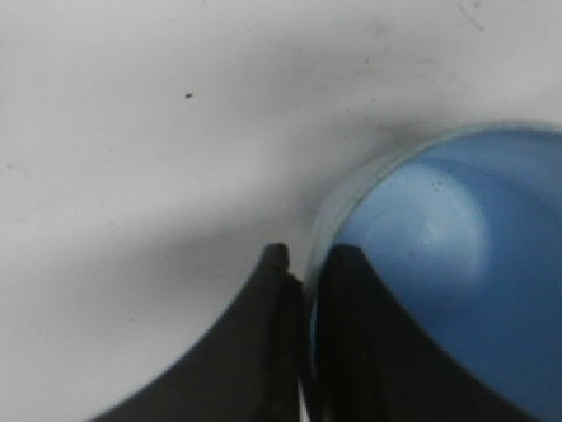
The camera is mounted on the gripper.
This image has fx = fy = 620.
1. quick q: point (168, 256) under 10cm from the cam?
no
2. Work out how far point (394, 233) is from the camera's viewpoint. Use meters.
0.186m.
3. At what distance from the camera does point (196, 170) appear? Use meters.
0.200m.
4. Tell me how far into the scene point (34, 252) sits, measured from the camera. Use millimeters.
Its depth is about 203mm.
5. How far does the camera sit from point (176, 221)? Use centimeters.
Around 20.2cm.
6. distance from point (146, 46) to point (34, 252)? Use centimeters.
Straight line: 7.3cm.
